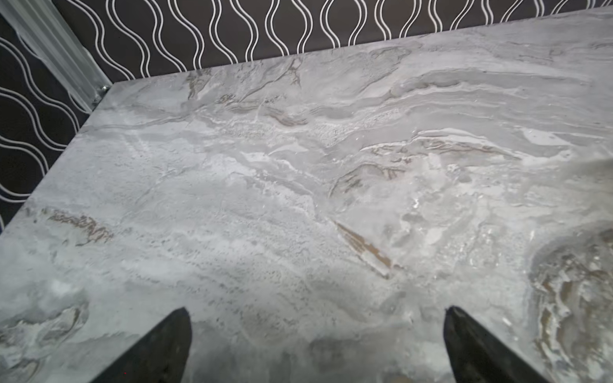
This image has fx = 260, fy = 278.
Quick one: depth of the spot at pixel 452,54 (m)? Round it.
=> Approx. 0.31 meters
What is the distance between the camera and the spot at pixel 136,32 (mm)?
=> Approx. 371 millimeters
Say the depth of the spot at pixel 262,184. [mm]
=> Approx. 225 millimeters
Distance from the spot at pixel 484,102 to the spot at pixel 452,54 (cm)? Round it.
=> Approx. 10 centimeters
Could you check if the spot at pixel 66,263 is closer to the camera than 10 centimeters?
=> Nope
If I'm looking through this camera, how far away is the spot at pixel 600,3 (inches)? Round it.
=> Approx. 15 inches
